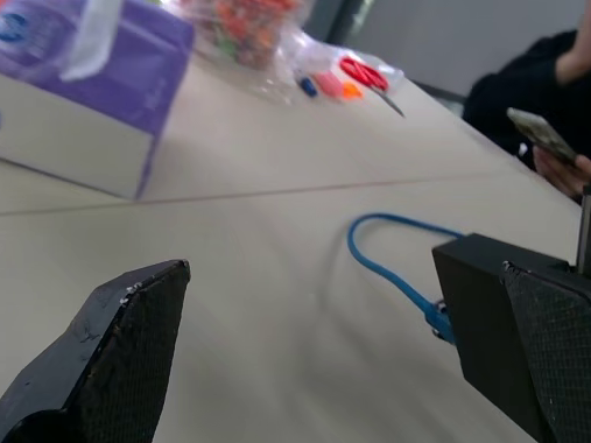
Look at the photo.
The depth of point (429, 402) is 235 mm.
The scene depth at point (525, 285) is 92 mm.
From where the picture was taken, point (477, 102) is about 865 mm away.
In this image, the depth of point (259, 46) is roughly 456 mm.
Of point (401, 120) and point (100, 217), the one in front from the camera's view is point (100, 217).
From the viewpoint of this photo, point (384, 363) is 245 mm away.
A string stretched from point (401, 120) to point (429, 402) would measure 426 mm.
